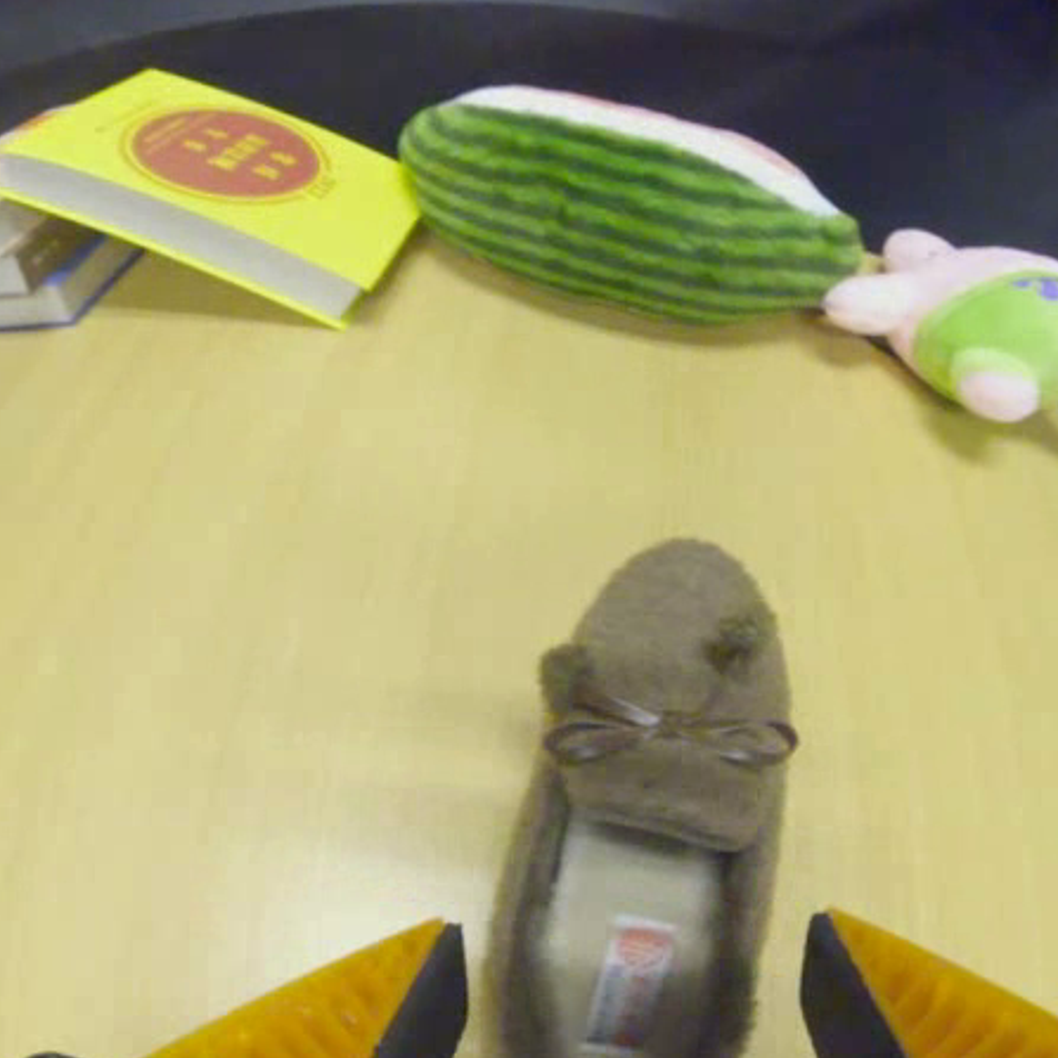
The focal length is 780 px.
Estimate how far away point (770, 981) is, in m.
0.253
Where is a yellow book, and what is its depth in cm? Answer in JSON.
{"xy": [169, 164], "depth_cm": 30.7}
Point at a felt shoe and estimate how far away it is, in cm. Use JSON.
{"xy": [642, 850], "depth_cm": 22.3}
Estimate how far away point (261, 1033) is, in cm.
9.8
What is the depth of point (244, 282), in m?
0.366
